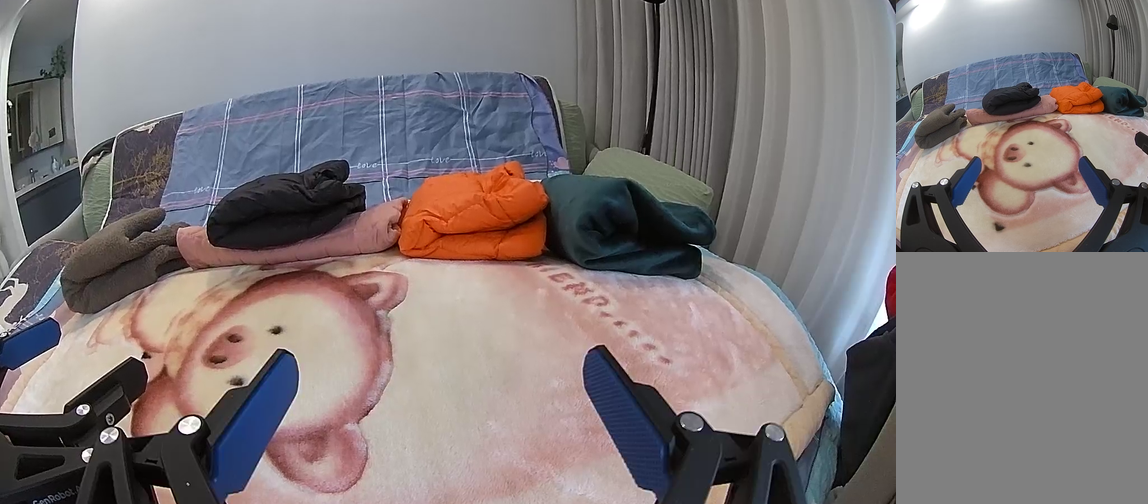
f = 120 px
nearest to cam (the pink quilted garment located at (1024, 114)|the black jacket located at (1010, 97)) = black jacket
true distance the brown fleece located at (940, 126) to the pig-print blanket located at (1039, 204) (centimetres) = 48
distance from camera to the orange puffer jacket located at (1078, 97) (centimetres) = 47
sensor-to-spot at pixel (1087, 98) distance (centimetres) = 46
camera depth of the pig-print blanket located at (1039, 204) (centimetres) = 19
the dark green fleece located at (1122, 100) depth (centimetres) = 36
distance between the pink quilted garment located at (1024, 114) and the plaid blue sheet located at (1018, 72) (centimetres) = 78
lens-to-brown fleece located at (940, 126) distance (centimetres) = 43
